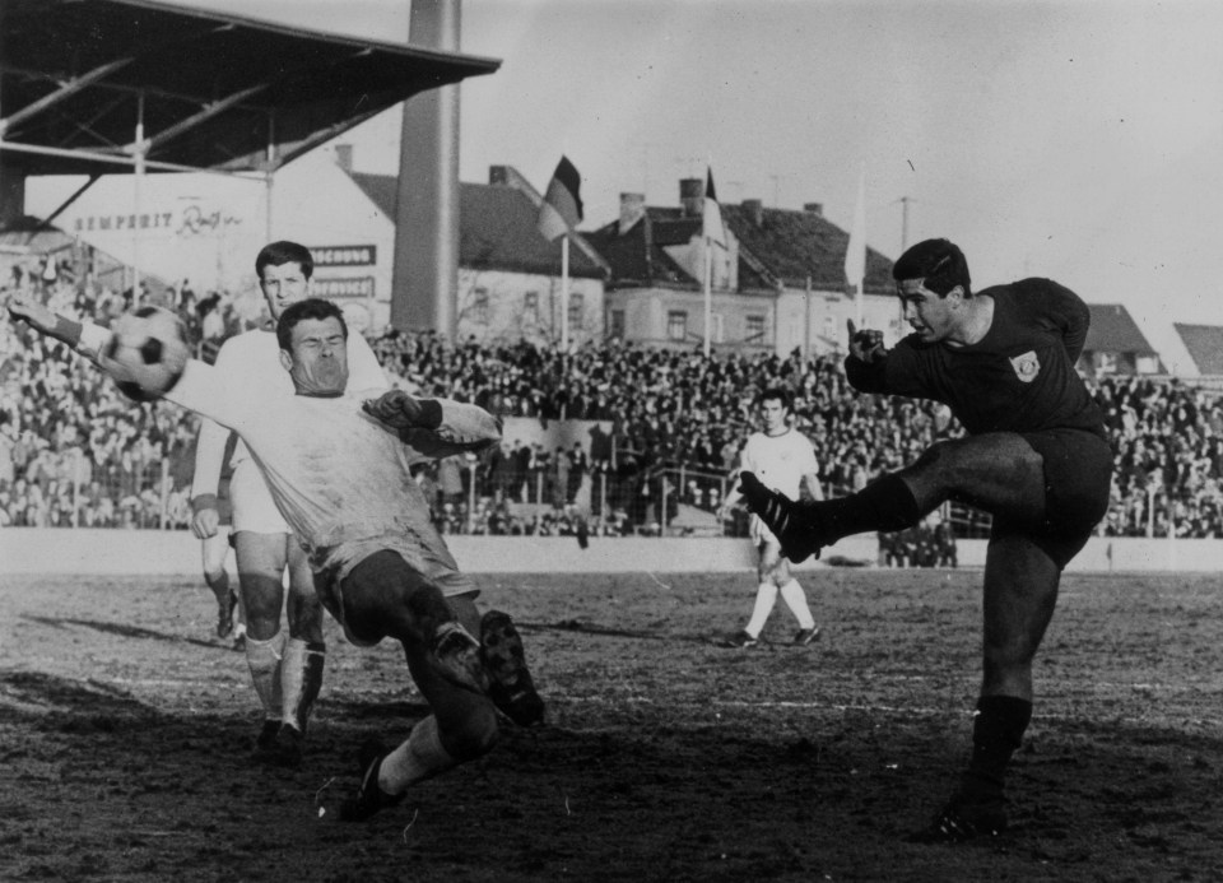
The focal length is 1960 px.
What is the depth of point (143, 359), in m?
6.383
